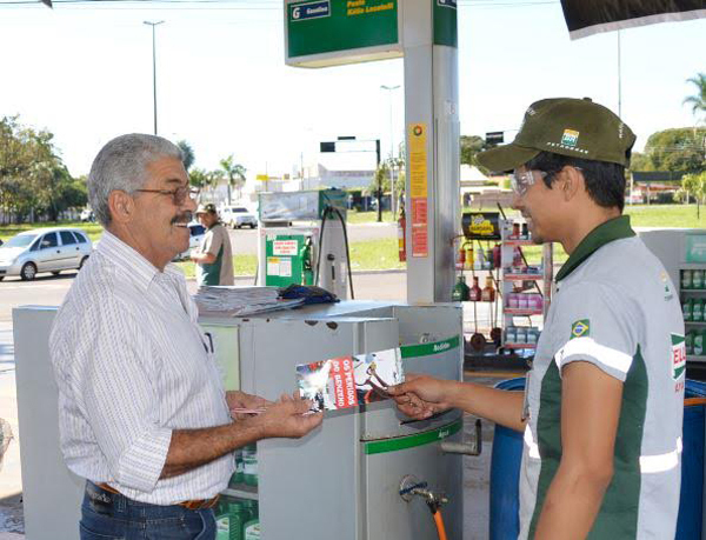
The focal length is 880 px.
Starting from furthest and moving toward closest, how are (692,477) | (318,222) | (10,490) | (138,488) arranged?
1. (318,222)
2. (10,490)
3. (692,477)
4. (138,488)

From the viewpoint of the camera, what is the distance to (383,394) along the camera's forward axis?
113 inches

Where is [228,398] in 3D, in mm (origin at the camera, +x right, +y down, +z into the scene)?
(-425, 439, 3020)

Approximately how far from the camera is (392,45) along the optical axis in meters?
8.56

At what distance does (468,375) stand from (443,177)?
291cm

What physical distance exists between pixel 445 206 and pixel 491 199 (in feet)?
7.57

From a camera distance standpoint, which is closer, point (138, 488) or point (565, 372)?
point (565, 372)

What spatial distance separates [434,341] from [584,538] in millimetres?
2006

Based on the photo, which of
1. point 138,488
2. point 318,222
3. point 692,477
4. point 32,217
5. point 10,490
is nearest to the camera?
point 138,488

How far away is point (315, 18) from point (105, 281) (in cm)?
699

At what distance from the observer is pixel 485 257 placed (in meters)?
11.1

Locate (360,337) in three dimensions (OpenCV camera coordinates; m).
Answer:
(0.03, 0.27, 3.61)

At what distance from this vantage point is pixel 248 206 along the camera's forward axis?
75.2m

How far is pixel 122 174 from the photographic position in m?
2.47

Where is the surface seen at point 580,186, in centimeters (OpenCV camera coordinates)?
(54, -20, 208)

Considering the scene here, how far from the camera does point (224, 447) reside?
92.2 inches

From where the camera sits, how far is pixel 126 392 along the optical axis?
2.24 metres

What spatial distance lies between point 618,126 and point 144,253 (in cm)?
133

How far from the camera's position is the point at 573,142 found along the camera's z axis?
80.7 inches

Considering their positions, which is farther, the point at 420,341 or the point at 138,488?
the point at 420,341

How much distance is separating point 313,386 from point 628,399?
0.99 m

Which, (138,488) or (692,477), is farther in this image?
(692,477)

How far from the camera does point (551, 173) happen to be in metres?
2.10
